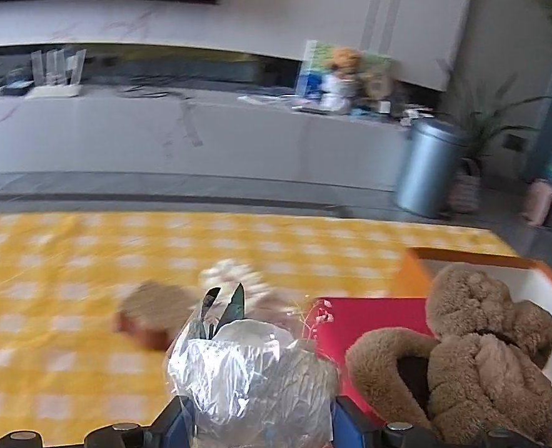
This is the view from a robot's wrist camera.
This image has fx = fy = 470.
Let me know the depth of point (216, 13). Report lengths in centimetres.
about 176.2 centimetres
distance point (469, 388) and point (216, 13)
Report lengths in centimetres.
about 187.6 centimetres
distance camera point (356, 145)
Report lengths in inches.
about 76.2 inches
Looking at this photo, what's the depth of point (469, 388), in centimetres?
about 16.4 centimetres
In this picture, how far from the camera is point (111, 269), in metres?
about 0.523 metres
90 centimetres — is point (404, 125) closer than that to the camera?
no
